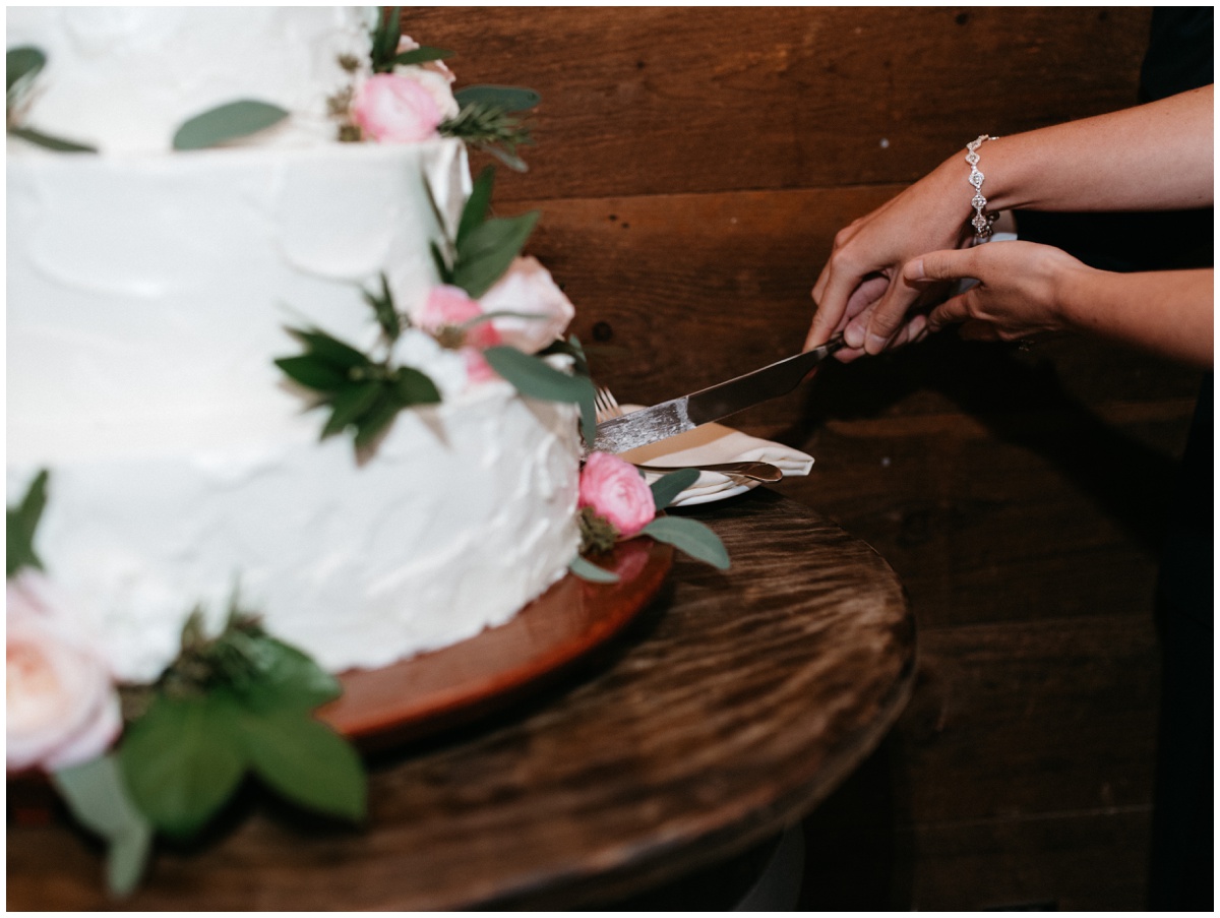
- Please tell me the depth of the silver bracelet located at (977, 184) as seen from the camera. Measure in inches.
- 32.4 in
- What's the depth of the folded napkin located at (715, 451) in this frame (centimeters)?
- 84.9 cm
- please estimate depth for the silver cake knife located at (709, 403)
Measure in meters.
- 0.810 m
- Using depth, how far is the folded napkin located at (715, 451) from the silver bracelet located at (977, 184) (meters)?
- 0.241 m
